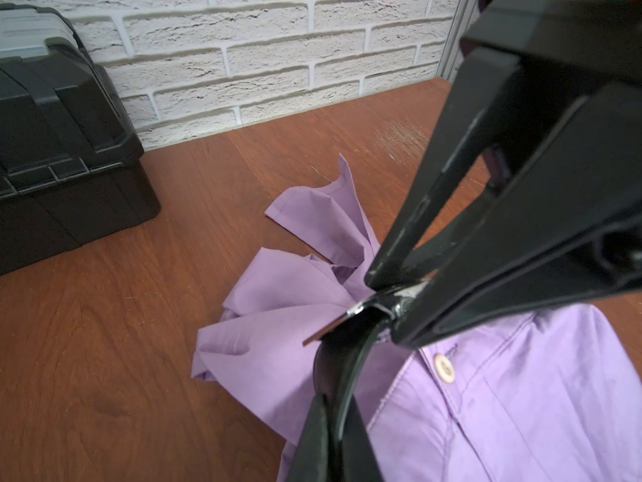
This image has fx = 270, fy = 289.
Prompt: In this photo, does the point at (394, 117) lie less than 26 cm from the point the shot was taken from? Return JSON.
Response: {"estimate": false}

Prompt: Depth reading at the point at (169, 60)? Give it in cm. Return JSON.
Response: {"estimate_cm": 46.1}

Prompt: Estimate the camera's range to the point at (417, 99). Give it in cm. Return JSON.
Response: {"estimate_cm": 65.4}

Prompt: Say the depth of the point at (465, 127). Give it in cm. Return JSON.
Response: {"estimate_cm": 8.8}

Prompt: Which has more distance from the camera: the point at (105, 364) or the point at (579, 427)? Return JSON.
Response: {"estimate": "point at (105, 364)"}

Prompt: What is the distance between the camera and the point at (195, 398)? Give it in cm. Return JSON.
Response: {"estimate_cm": 26.3}

Prompt: Please compute the straight-line distance between the point at (394, 117) and the point at (417, 99). Give it in cm. Return JSON.
Response: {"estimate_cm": 11.0}

